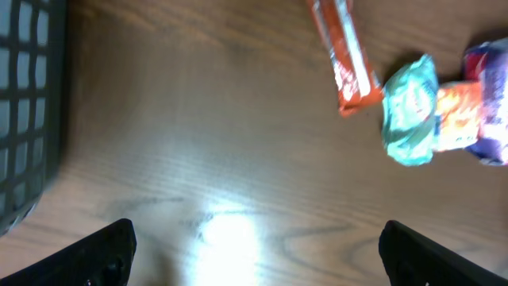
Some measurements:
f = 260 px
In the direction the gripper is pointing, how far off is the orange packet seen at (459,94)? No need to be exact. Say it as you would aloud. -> Twenty centimetres
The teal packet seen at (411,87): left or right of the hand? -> Right
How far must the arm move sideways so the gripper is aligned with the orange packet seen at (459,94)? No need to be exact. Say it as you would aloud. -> Right twenty-two centimetres
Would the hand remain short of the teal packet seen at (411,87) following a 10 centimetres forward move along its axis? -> Yes
